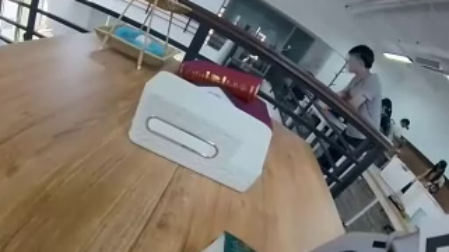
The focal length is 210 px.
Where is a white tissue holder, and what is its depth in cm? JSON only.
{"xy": [197, 129], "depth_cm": 33.3}
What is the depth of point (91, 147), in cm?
30.3
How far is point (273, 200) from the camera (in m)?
0.44
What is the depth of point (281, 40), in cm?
524.1
